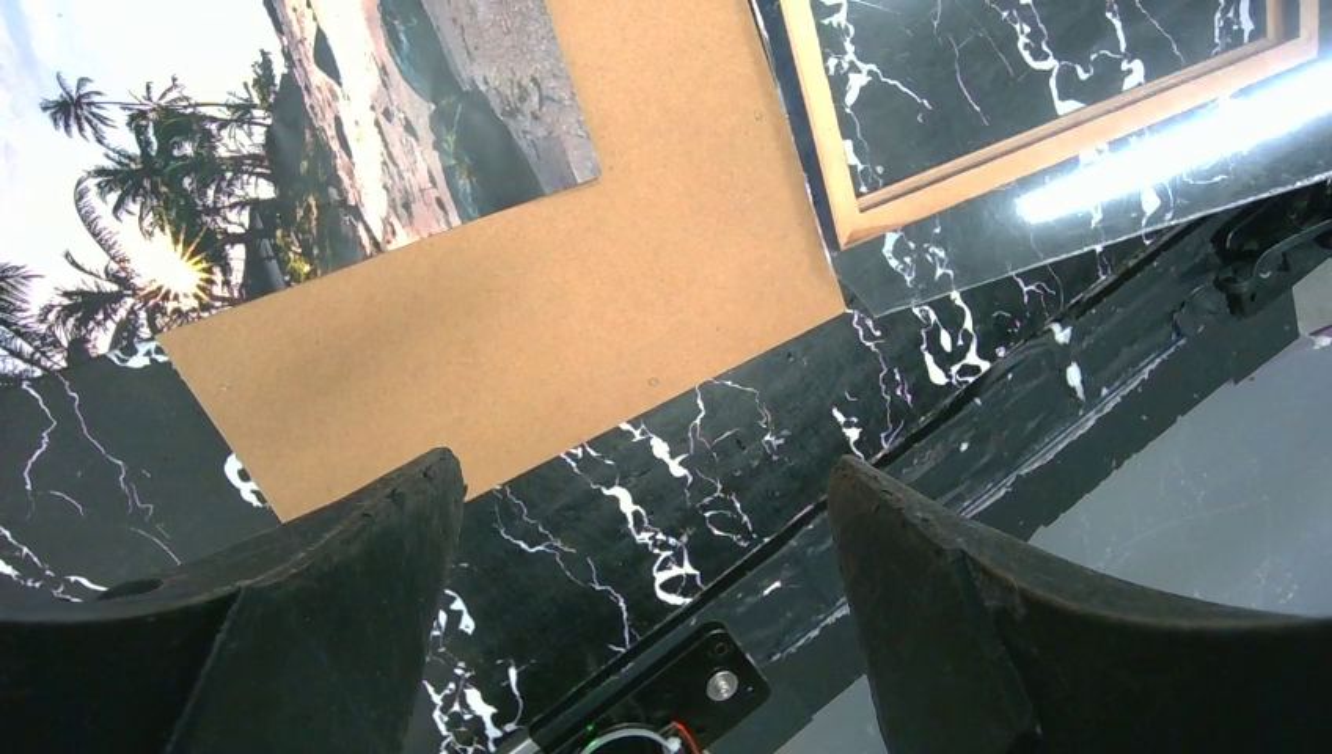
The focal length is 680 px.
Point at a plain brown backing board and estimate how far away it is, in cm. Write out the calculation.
Position in the image: (506, 336)
Edges: (202, 403), (782, 113)
Size in the image = sqrt((782 - 202)^2 + (403 - 113)^2) = 648 px
Real size: about 30.3 cm
Depth = focal length * real size / size in the image = 680 * 30.3 / 648 = 31.8 cm
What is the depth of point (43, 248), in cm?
26.7
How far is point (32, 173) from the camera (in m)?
0.260
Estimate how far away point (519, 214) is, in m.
0.314
